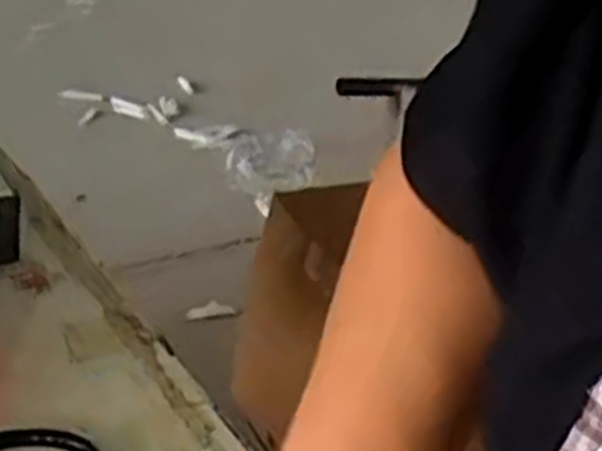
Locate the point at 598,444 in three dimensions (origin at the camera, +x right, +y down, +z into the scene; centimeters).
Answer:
(7.0, 5.2, 22.9)

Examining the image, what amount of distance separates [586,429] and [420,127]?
18.1cm

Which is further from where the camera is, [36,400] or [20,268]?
[20,268]

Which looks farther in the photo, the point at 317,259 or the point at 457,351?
the point at 317,259

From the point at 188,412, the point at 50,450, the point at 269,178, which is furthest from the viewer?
the point at 269,178

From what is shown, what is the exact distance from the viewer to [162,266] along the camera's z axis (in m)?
2.075

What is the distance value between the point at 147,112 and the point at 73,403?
212.0 centimetres

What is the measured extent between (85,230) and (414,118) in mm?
1775

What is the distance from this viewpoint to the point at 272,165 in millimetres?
2563

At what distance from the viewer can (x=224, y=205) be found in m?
2.367

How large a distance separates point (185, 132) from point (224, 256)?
1.711 feet

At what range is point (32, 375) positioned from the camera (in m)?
0.597

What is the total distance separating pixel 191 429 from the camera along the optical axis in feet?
1.906

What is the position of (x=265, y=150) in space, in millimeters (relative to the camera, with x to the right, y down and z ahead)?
(-99, -207, 2612)

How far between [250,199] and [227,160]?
0.157 meters

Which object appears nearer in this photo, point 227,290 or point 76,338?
point 76,338

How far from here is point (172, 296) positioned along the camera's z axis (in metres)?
2.024

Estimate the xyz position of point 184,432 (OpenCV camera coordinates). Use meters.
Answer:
(-0.071, 0.126, 0.579)

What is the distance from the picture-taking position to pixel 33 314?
64.3cm

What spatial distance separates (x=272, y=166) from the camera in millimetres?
2561

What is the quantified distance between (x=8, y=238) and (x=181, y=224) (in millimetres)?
1562

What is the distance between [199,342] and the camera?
200.2 cm

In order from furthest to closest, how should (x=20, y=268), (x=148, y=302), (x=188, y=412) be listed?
1. (x=148, y=302)
2. (x=20, y=268)
3. (x=188, y=412)
